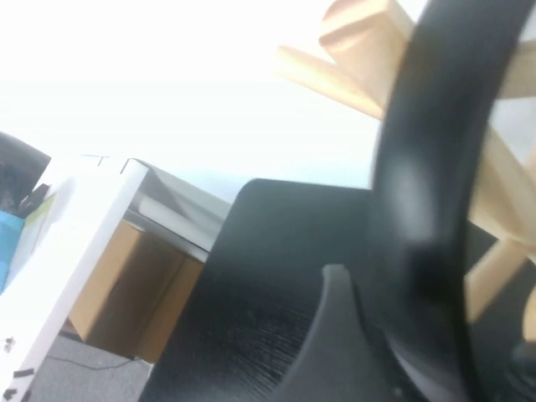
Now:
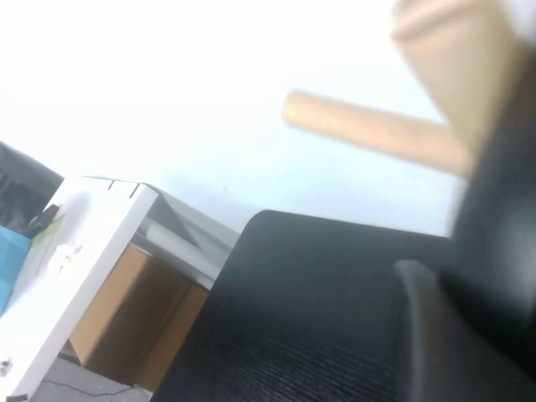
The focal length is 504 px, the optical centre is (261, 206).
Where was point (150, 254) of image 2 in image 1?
[143, 229]
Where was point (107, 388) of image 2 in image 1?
[108, 361]
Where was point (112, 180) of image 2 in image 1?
[101, 157]
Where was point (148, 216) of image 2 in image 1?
[140, 191]
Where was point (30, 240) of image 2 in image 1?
[23, 220]
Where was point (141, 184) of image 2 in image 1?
[130, 159]
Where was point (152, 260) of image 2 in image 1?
[145, 235]
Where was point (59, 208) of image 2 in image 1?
[49, 187]
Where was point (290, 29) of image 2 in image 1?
[274, 0]
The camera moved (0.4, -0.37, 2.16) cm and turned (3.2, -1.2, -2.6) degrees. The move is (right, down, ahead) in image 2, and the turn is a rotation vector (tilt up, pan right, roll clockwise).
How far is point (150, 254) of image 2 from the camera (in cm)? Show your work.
Same point in image 1: (143, 229)
Lens distortion: small
Without the rotation = (143, 229) rotated by (-3.2, 1.2, 2.6) degrees = (152, 252)
Disparity in x = 152 − 150 = 2 px, too small to triangulate
Depth by eye ≈ 186.8 cm
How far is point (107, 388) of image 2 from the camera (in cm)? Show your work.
Same point in image 1: (108, 361)
Lens distortion: small
Without the rotation = (108, 361) rotated by (-3.2, 1.2, 2.6) degrees = (109, 384)
Disparity in y = 384 − 388 = -4 px, too small to triangulate
Depth by eye ≈ 233.5 cm
